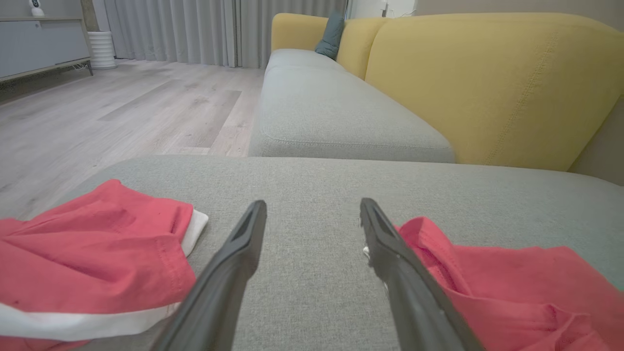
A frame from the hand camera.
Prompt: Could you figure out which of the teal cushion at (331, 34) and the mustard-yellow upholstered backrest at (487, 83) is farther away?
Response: teal cushion

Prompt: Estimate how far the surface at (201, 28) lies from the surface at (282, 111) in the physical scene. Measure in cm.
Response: 327.2

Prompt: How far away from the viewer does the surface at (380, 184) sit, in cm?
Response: 35.1

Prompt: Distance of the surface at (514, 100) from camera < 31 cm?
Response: no

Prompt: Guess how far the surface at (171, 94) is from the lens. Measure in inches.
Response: 74.7

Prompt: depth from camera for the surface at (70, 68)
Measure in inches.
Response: 90.0

